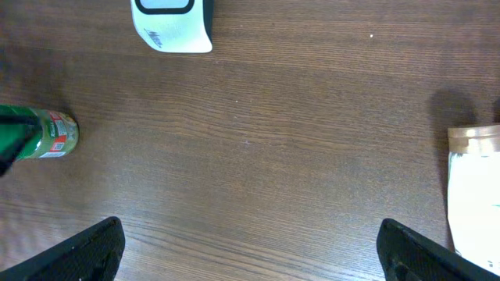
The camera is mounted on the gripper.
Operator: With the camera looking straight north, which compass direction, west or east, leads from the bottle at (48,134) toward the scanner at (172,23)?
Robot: East
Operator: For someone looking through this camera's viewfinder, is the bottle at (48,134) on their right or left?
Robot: Left
